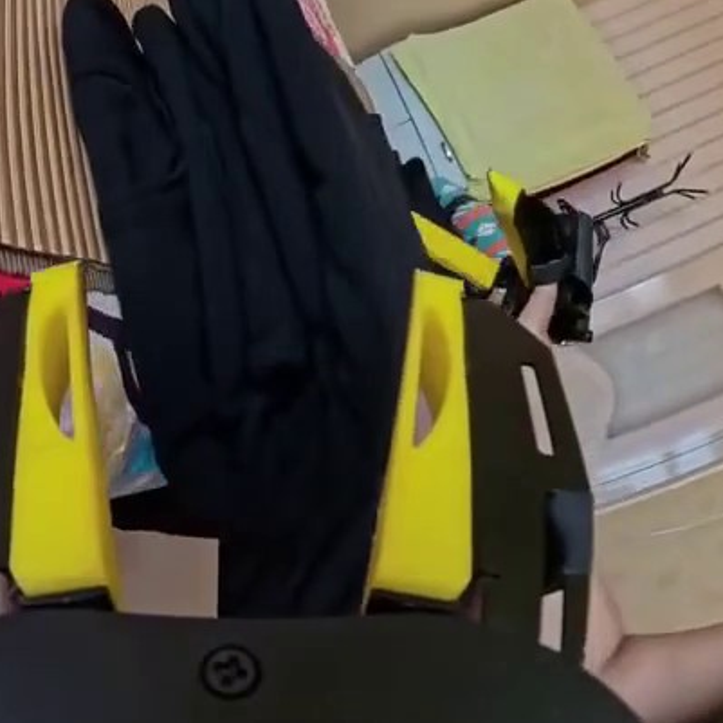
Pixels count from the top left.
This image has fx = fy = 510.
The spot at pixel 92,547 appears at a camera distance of 0.2 feet.
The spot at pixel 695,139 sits 6.9 feet from the camera.
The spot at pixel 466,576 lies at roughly 0.2 feet from the camera.
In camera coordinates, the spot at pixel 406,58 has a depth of 6.8 feet.
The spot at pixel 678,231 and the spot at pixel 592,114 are 2.3 feet apart.
